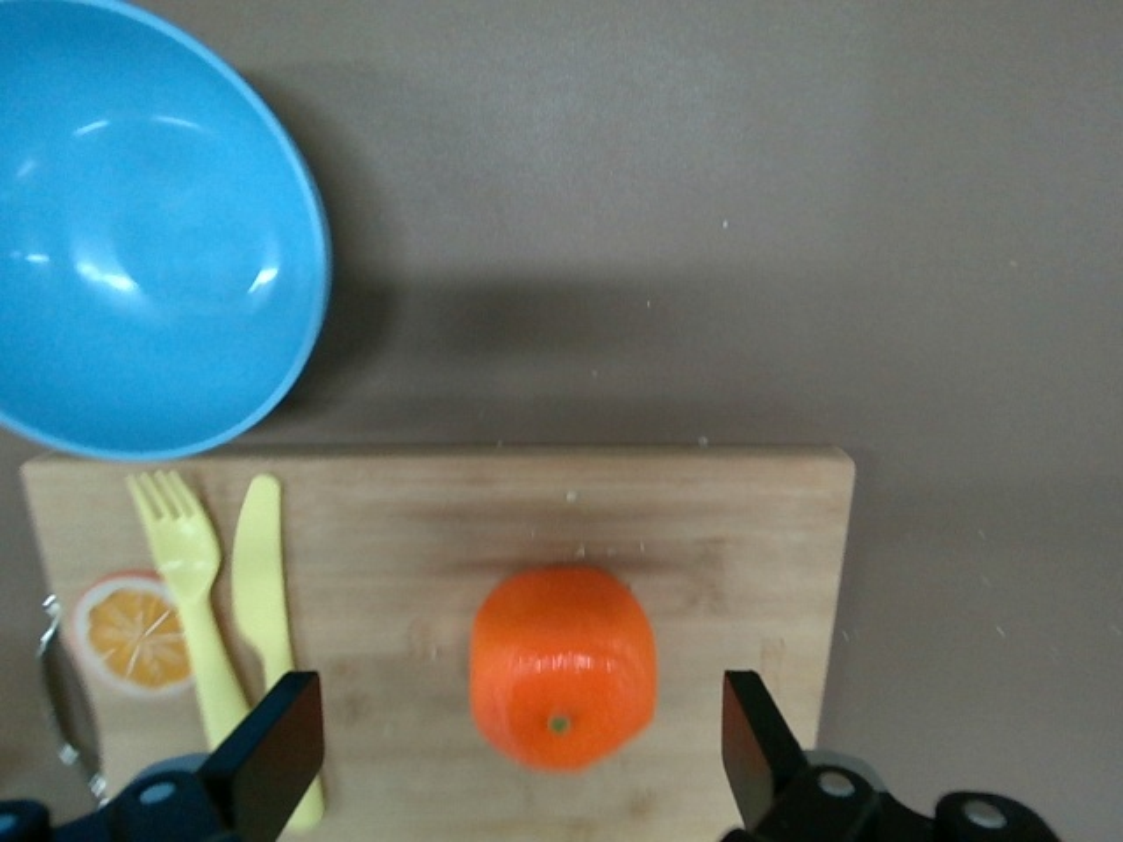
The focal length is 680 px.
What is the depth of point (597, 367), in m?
0.27
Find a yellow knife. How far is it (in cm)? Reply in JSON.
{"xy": [258, 556], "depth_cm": 27.4}
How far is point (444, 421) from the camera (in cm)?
27.6
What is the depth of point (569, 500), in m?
0.28
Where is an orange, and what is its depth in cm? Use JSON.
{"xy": [564, 641], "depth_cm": 23.8}
